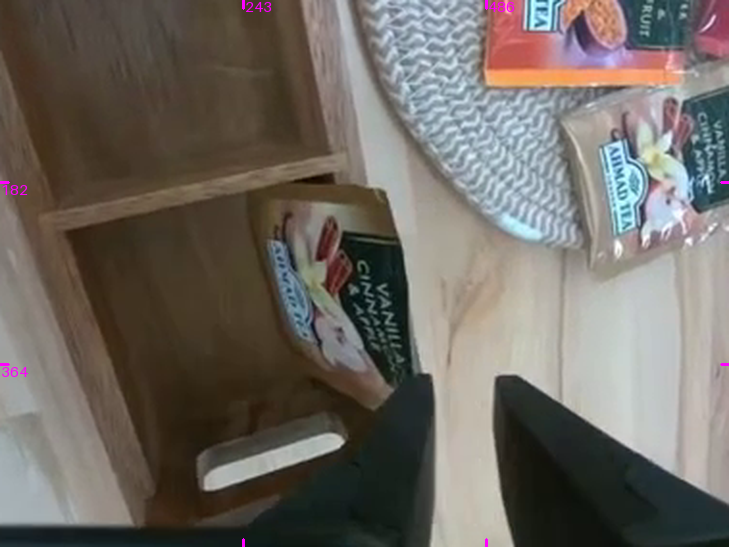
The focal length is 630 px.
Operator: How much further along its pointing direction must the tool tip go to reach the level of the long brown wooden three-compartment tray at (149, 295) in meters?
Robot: 0.081
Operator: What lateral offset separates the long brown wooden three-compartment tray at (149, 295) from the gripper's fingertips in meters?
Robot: left: 0.088
